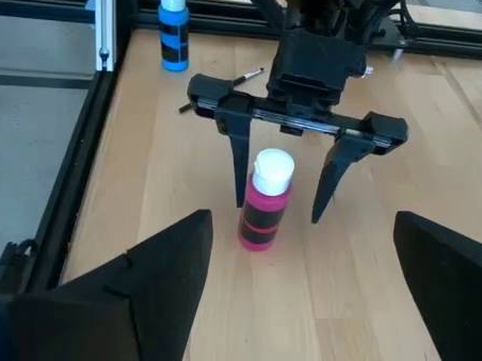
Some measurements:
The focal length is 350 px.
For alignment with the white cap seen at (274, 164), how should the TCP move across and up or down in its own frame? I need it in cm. You'd move 1.1 cm to the left and 2.6 cm down.
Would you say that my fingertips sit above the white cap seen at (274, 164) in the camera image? No.
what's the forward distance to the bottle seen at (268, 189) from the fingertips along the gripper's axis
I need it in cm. 12.3 cm in the pointing direction.
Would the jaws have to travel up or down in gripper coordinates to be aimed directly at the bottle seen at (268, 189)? To aim directly at the bottle seen at (268, 189), the end effector must shift, in its own frame, down.
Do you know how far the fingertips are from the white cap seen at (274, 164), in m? Approximately 0.128 m.
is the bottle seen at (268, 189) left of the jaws yes
